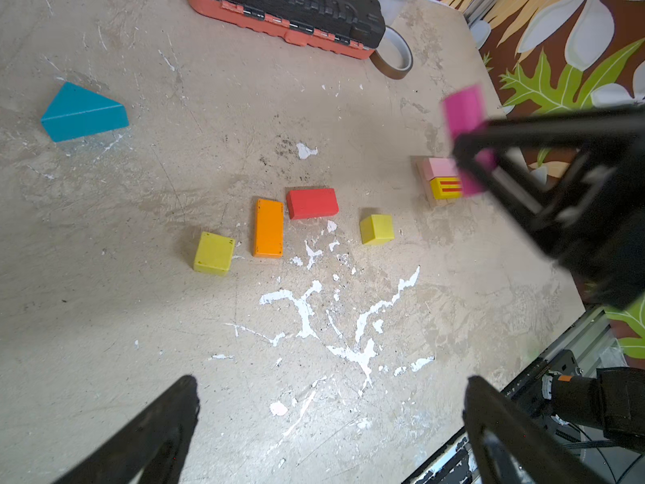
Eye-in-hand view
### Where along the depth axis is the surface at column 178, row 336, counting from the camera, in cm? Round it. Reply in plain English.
The surface at column 178, row 336 sits 25 centimeters from the camera.

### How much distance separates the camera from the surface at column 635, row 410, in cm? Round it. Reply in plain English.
The surface at column 635, row 410 is at a depth of 32 centimeters.

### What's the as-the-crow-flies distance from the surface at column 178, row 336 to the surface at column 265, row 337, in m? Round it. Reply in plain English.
From the surface at column 178, row 336 to the surface at column 265, row 337 it is 0.08 meters.

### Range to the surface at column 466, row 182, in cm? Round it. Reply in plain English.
The surface at column 466, row 182 has a depth from the camera of 17 centimeters.

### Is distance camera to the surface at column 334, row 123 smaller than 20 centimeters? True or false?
false

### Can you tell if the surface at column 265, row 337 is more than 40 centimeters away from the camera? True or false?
false

